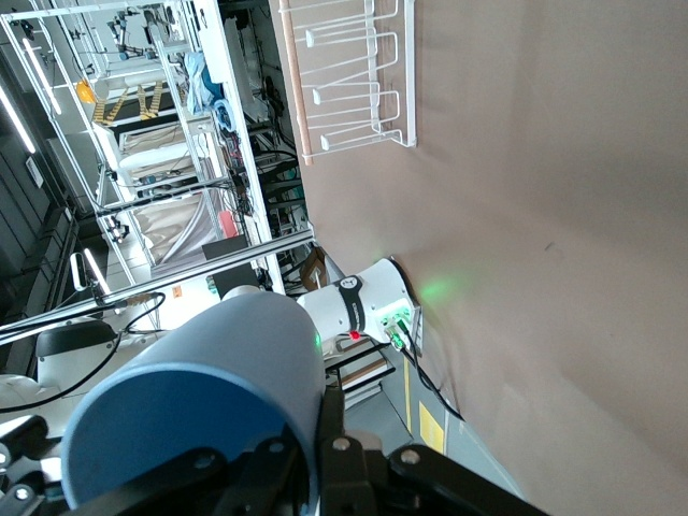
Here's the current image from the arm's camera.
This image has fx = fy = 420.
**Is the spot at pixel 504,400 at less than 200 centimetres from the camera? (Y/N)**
Y

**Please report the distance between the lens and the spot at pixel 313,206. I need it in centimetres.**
approximately 148.5 centimetres

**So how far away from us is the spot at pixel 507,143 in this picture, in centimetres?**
approximately 51.8 centimetres

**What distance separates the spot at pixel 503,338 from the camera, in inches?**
approximately 25.9 inches

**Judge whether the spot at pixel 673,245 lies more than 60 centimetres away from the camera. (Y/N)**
N

